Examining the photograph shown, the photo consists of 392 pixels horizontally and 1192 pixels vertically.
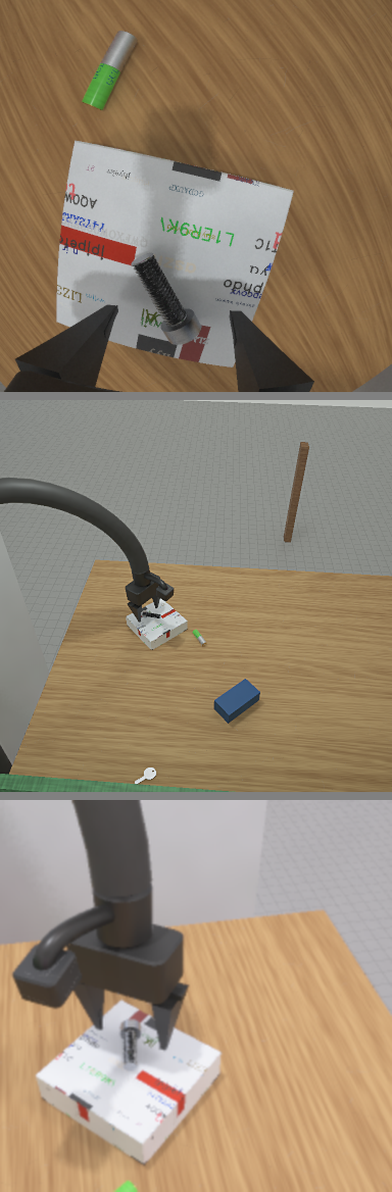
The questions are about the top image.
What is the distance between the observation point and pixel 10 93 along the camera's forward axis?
0.15m

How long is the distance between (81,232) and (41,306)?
0.10 m

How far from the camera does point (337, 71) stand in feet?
0.47

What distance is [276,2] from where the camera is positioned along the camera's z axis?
0.458 feet

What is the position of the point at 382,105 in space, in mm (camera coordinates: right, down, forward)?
(132, -64, 146)

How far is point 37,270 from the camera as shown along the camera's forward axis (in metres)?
0.17

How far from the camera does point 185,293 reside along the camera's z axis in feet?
0.42

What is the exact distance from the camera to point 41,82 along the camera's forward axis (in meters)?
0.15

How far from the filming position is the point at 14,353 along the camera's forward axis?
0.582ft

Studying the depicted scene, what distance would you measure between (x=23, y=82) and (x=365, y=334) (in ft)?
1.09

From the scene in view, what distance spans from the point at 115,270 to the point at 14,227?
0.332 feet

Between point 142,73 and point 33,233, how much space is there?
13.3cm

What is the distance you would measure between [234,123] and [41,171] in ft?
0.43

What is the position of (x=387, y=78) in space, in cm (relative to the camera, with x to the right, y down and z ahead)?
(14.1, -8.6, 14.3)

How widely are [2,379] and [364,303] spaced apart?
369 mm

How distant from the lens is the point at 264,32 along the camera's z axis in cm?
14.3

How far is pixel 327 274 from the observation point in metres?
0.16

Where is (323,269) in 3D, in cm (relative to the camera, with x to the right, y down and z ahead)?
(8.7, 5.0, 16.0)

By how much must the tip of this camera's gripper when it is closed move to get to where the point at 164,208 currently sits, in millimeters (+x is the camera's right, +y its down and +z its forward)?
(-4, -52, 2)
